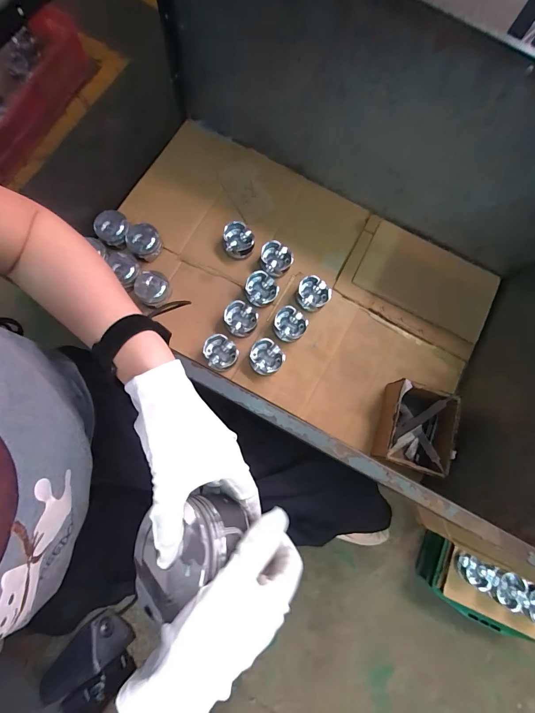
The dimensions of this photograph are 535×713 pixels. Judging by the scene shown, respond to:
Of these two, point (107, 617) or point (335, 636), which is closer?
point (107, 617)

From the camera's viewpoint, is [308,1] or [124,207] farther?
[124,207]

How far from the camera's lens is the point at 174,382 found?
267 millimetres

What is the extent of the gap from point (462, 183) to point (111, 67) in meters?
1.189

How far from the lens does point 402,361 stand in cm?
88.7

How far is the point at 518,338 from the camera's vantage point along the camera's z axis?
102.2 centimetres

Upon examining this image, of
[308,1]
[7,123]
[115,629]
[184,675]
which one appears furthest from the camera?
[7,123]

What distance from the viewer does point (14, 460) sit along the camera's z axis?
8.41 inches

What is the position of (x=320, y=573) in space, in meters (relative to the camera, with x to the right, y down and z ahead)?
(0.156, 0.636, 0.982)

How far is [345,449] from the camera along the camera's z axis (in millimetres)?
380

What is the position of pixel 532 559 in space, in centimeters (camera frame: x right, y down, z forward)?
(29.7, 22.9, 37.6)

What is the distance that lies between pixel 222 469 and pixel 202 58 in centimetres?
100.1

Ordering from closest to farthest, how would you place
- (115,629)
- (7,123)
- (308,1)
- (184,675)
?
1. (184,675)
2. (115,629)
3. (308,1)
4. (7,123)

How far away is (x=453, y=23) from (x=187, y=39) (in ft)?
1.893

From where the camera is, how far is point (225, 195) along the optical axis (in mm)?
951

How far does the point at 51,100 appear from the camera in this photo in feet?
3.829

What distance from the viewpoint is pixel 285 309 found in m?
0.858

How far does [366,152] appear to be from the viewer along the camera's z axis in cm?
82.9

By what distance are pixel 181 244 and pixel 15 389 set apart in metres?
0.765

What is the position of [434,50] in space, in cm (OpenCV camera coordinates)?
(28.6, -52.3, 57.2)

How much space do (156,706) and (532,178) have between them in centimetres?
95.2

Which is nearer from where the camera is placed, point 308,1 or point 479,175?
point 308,1

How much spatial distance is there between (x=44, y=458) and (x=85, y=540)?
185 mm
